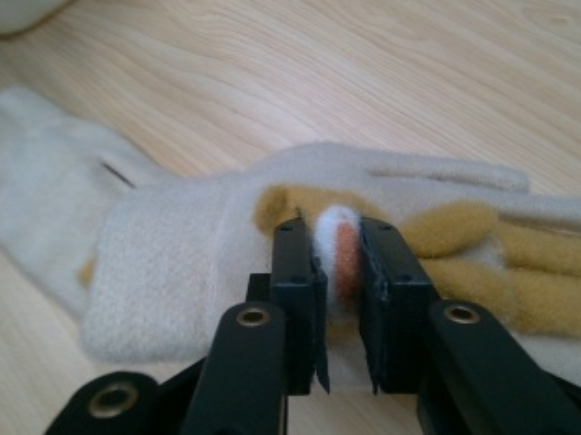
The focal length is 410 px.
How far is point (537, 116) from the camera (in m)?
0.23
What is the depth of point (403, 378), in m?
0.07
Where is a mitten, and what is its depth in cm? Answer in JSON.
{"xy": [41, 168], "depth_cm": 23.1}
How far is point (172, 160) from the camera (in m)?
0.24
